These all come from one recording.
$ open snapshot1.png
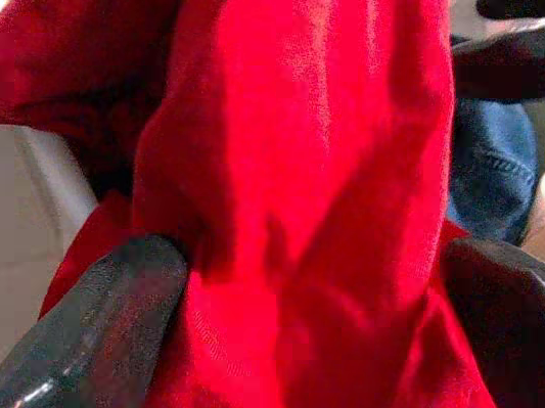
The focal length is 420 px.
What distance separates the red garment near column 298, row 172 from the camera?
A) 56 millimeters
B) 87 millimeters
B
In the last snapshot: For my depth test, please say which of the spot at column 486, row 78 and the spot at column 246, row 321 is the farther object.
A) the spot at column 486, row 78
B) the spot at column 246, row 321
A
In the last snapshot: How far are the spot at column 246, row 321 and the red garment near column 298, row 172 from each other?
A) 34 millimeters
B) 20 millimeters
A
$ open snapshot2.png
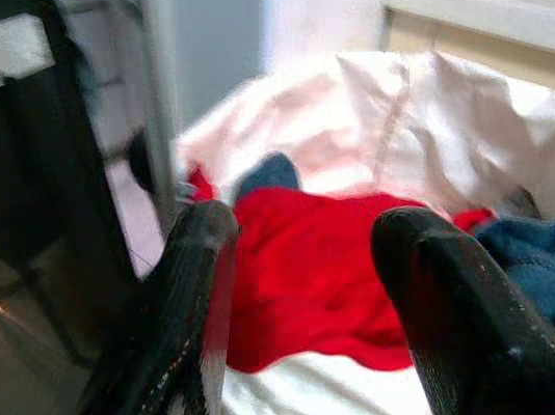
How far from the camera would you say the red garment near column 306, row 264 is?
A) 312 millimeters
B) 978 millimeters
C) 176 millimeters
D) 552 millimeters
A
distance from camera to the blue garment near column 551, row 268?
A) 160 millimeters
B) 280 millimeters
B
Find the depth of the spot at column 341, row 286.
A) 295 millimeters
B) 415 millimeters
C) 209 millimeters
A
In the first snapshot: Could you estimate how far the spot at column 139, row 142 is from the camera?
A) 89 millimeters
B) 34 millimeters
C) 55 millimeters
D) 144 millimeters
A
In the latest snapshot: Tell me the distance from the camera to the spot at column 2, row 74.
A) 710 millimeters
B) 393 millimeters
B
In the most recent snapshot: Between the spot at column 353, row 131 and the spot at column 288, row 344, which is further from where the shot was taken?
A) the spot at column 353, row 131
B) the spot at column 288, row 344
A
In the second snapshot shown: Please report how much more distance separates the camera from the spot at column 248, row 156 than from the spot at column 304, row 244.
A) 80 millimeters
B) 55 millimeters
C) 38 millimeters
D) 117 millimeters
A
